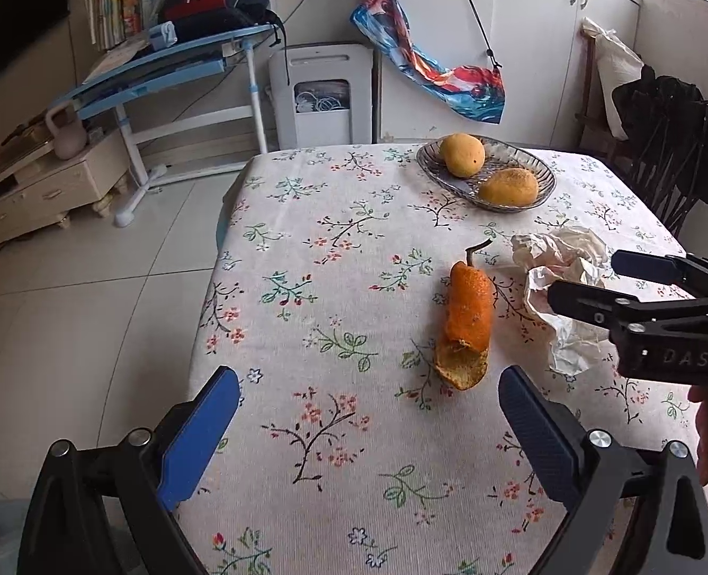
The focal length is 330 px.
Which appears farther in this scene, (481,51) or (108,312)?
(481,51)

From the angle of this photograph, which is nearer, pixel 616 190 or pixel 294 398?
pixel 294 398

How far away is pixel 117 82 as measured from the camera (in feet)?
2.178

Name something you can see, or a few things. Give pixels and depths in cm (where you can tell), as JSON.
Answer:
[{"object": "white appliance", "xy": [322, 93], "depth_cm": 101.2}, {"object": "crumpled white paper", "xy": [560, 273]}, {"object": "orange pepper-like scrap", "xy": [467, 326], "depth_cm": 17.2}, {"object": "glass bowl", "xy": [539, 167]}, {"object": "floral tablecloth", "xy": [343, 279], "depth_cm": 22.5}, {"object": "blue desk", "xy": [168, 67], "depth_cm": 68.7}]

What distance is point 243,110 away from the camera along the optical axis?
3.411 ft

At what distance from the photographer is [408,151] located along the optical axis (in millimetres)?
349

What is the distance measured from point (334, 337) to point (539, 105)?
1393 mm

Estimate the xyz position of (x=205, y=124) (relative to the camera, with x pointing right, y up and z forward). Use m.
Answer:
(-0.579, 0.622, 1.056)

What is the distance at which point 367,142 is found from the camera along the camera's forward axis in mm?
1141

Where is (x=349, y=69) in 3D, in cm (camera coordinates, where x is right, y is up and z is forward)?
(-2.3, 74.5, 93.8)

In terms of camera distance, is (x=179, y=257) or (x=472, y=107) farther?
(x=472, y=107)

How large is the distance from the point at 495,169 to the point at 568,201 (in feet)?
0.304

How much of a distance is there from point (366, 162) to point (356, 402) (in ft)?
0.839

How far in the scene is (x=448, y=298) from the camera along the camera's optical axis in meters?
0.197

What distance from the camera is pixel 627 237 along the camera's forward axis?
0.253 meters

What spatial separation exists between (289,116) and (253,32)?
408mm

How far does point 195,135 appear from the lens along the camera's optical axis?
48.19 inches

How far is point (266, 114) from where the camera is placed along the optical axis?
1097mm
